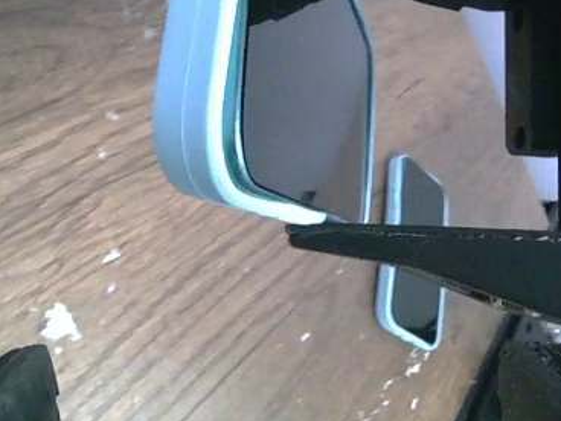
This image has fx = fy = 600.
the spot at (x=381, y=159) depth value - 506 mm
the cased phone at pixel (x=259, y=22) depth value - 106 mm
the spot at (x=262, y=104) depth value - 113 mm
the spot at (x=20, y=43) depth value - 287 mm
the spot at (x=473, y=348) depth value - 553 mm
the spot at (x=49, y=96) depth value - 293 mm
